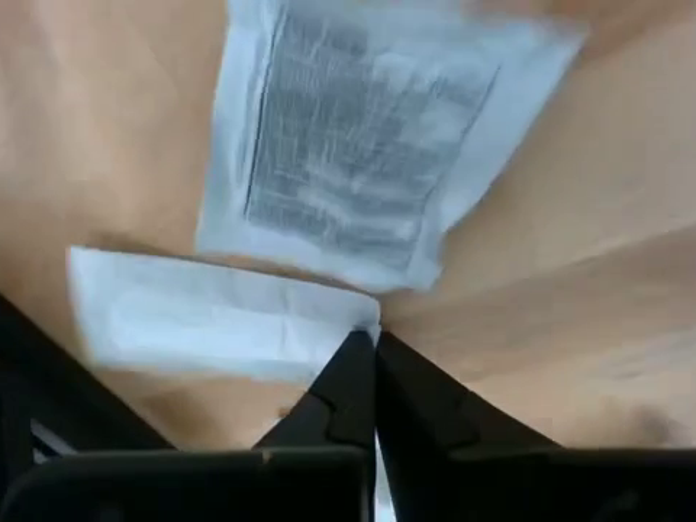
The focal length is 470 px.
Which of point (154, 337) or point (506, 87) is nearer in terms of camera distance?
point (506, 87)

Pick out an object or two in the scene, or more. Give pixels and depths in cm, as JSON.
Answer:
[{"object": "printed sachet", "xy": [363, 145], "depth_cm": 8.0}, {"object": "pale wrapped strip", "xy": [205, 313], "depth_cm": 11.3}]

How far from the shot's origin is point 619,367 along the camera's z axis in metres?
0.108

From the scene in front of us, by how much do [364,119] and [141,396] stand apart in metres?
0.110

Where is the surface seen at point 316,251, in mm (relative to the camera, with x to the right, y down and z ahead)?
(-7, -2, 97)

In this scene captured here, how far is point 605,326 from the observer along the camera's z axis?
10.2 cm

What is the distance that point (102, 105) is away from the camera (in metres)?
0.087

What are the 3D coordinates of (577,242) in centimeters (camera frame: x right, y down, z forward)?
(4.4, -0.3, 9.1)

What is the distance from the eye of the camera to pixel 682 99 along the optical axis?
0.245ft

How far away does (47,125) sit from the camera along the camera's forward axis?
0.297 ft

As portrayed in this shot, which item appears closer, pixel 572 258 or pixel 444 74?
pixel 444 74

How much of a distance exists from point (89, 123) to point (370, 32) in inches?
2.28

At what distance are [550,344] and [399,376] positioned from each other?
0.044 meters

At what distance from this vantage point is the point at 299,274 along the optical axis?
0.104 meters

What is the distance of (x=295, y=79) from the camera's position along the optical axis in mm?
76

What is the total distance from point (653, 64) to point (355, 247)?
0.185 feet

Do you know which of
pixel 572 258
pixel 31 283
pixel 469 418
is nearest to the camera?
pixel 469 418

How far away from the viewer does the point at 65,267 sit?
0.369 ft
